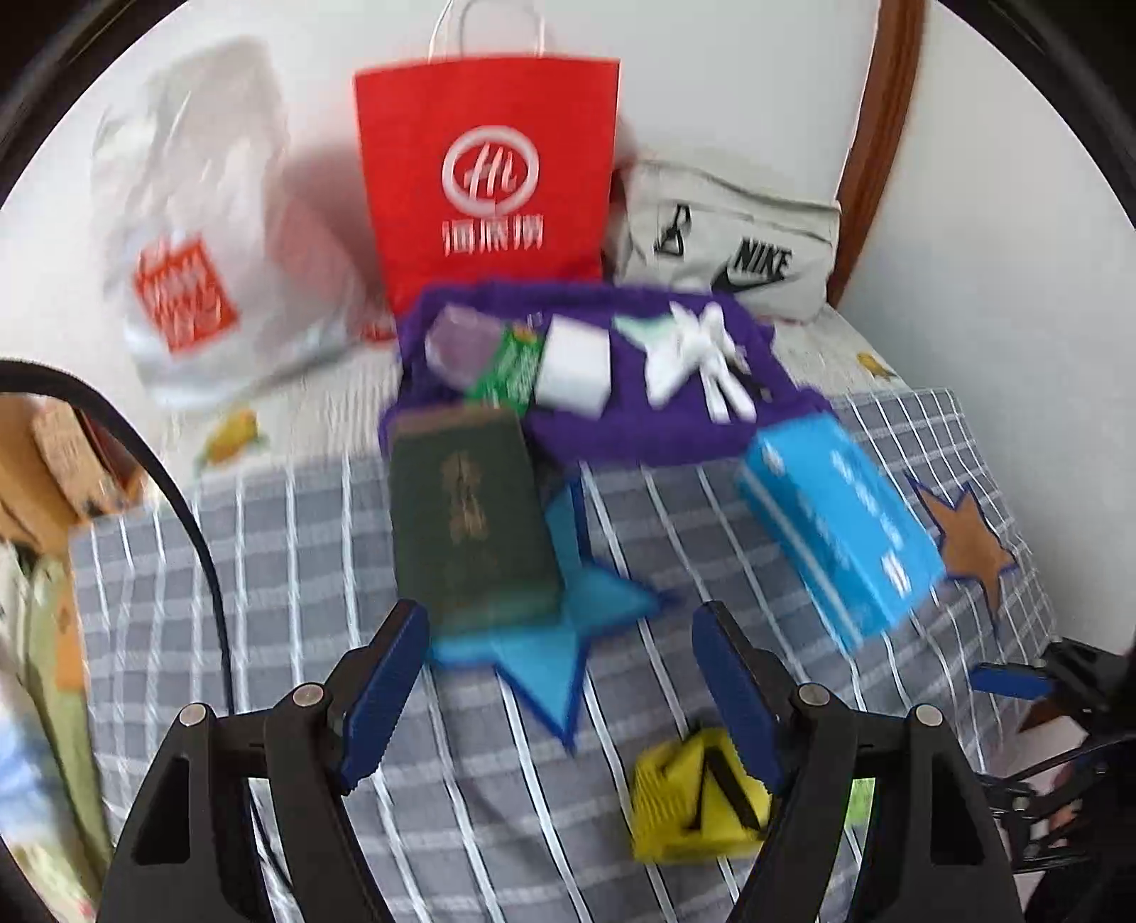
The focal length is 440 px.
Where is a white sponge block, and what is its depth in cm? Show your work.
Location: (572, 362)
Endpoints: (542, 359), (611, 376)
Span in the image = √((611 - 542)² + (376 - 359)²) = 71 px
Actual span ≈ 5.2 cm
Depth = focal length · actual span / span in the image = 440 · 5.2 / 71 = 32.2 cm
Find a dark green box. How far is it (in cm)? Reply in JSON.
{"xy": [468, 512], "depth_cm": 21.1}
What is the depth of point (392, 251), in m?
0.35
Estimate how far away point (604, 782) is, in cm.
18.8
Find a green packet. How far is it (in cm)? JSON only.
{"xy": [507, 365], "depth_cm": 33.6}
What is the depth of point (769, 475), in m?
0.27
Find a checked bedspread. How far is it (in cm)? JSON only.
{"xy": [284, 568], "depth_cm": 23.9}
